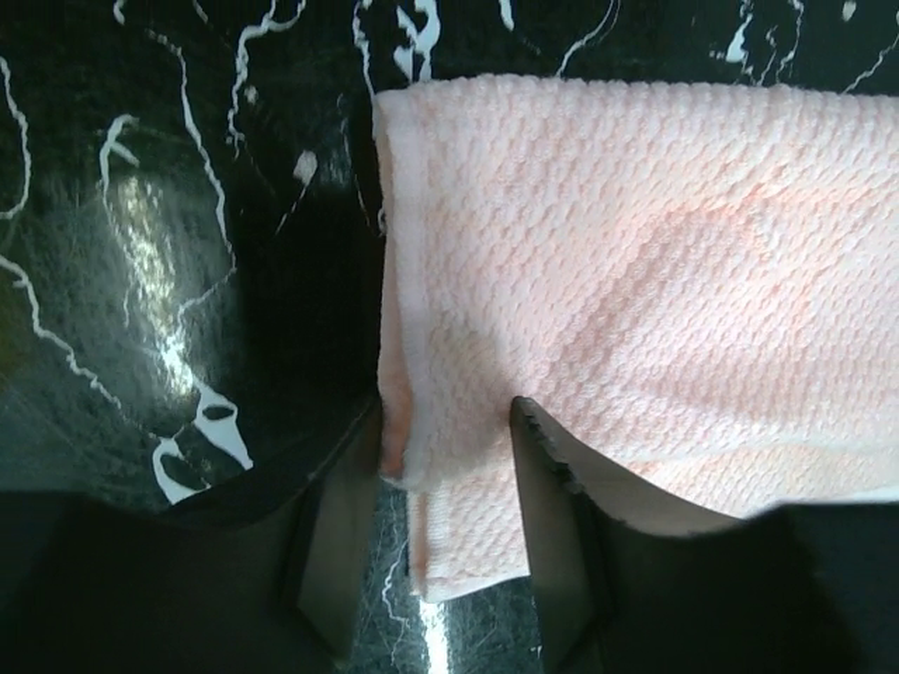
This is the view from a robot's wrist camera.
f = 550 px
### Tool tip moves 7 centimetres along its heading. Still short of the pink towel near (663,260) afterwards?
No

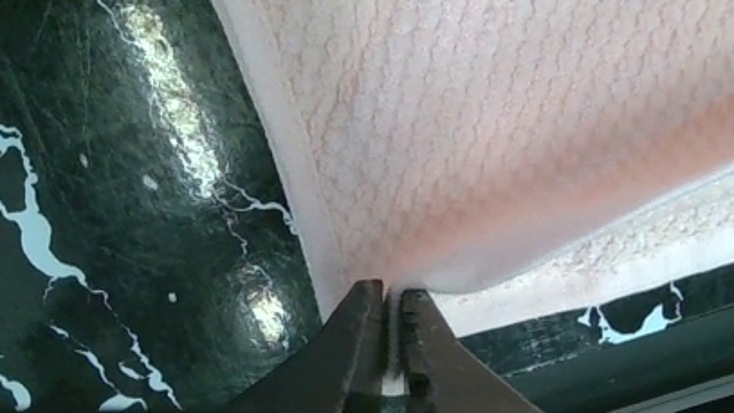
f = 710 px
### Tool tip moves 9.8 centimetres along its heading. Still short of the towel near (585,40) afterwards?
No

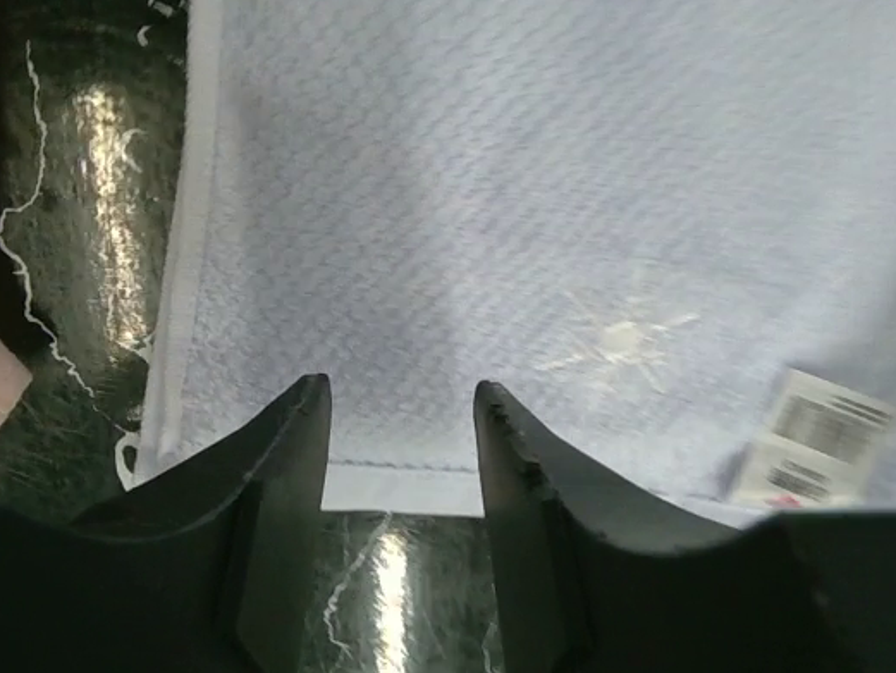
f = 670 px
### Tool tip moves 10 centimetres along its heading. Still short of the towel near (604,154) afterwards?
No

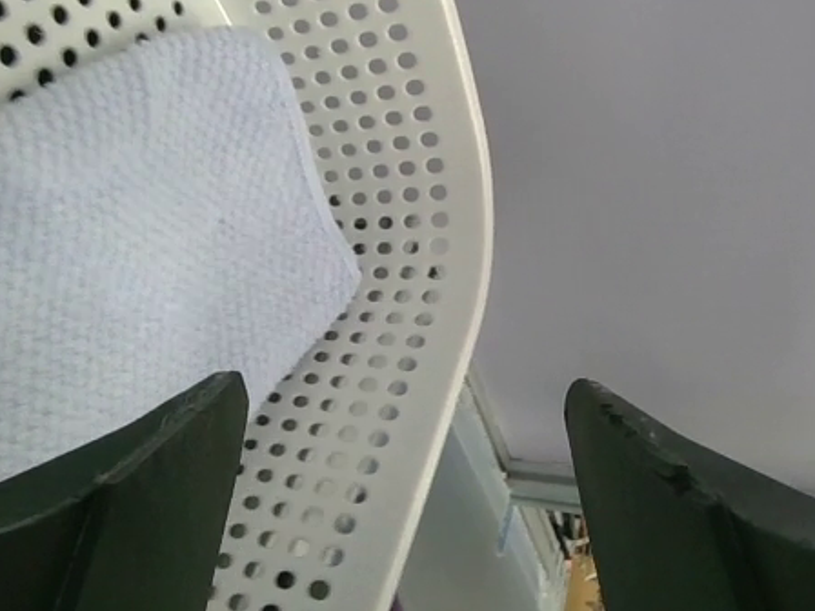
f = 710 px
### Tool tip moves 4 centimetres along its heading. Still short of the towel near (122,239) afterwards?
Yes

